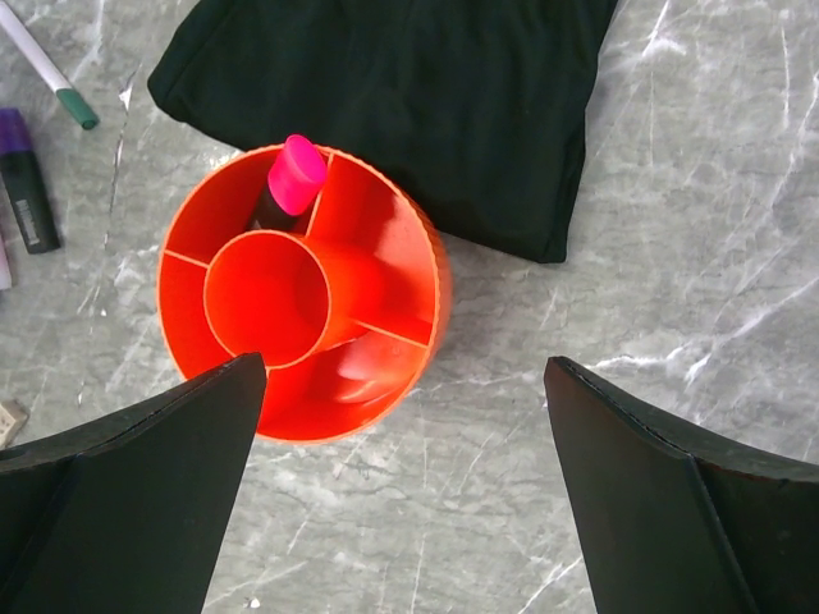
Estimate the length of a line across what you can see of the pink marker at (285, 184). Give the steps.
Actual size ≈ 2.6 cm
Edges: (267, 174), (314, 200)
Size in pixels = √((314 − 267)² + (200 − 174)²) = 54 px
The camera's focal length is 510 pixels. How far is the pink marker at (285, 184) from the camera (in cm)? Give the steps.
Distance from the camera = focal length × actual size ÷ size in pixels = 510 × 2.6 ÷ 54 = 24.6 cm
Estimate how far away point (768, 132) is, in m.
0.291
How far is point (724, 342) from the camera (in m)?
0.303
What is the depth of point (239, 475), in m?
0.132
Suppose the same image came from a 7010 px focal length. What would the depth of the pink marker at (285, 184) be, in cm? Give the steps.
Distance from the camera = focal length × actual size ÷ size in pixels = 7010 × 2.6 ÷ 54 = 337.5 cm
